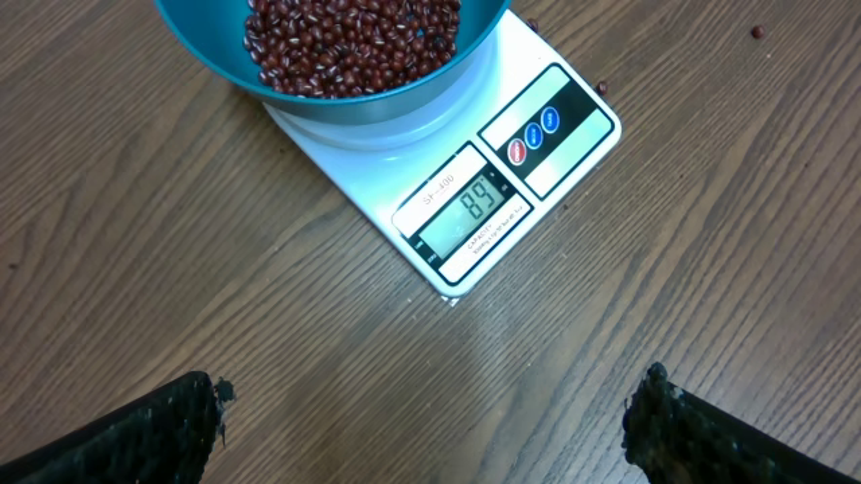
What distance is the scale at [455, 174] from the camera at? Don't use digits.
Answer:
Twenty-five centimetres.
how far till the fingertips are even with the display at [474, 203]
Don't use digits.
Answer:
Seventeen centimetres.
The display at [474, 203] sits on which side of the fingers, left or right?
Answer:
Right.
